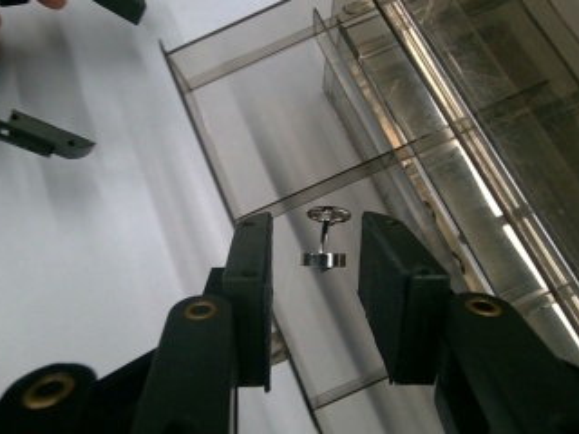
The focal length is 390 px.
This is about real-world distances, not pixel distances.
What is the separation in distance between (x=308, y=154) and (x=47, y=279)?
0.172 m

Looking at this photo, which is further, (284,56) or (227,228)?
(284,56)

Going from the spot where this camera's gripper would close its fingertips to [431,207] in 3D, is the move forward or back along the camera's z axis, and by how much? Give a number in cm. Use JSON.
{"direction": "forward", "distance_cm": 5.6}

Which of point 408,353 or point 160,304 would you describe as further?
point 160,304

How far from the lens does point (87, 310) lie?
223 millimetres

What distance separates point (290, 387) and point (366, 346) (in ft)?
0.153

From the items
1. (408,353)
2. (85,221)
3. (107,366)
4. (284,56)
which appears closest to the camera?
(408,353)

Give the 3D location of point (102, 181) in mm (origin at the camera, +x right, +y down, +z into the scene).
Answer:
(-117, -22, 243)

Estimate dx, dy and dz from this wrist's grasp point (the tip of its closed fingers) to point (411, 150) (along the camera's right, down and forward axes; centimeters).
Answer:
(4.2, -3.3, 4.5)

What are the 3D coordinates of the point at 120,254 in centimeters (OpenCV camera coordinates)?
(-10.0, 2.2, 23.1)

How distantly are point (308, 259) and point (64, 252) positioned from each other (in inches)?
6.66

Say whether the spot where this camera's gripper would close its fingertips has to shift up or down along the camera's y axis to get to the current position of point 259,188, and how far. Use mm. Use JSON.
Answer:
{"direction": "up", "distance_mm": 24}

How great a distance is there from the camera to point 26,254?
232 mm

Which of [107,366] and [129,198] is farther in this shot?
[129,198]

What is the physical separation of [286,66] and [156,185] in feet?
0.382

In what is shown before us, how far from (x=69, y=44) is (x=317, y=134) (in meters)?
0.185

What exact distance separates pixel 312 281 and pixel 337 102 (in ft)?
0.355

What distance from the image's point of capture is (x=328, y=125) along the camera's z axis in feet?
0.819

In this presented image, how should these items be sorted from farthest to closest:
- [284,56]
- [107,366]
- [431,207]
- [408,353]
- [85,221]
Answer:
[284,56] → [85,221] → [107,366] → [431,207] → [408,353]

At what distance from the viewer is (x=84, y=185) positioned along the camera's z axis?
24.3cm

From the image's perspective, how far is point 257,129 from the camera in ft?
0.822

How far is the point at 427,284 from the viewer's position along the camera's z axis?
2.79 inches

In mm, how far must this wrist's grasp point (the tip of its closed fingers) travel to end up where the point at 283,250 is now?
118

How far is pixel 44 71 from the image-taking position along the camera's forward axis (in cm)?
26.4

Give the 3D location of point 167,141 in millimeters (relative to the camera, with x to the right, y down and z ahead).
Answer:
(-78, -48, 250)

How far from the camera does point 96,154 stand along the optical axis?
24.8 centimetres

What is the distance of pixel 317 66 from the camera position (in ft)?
0.859
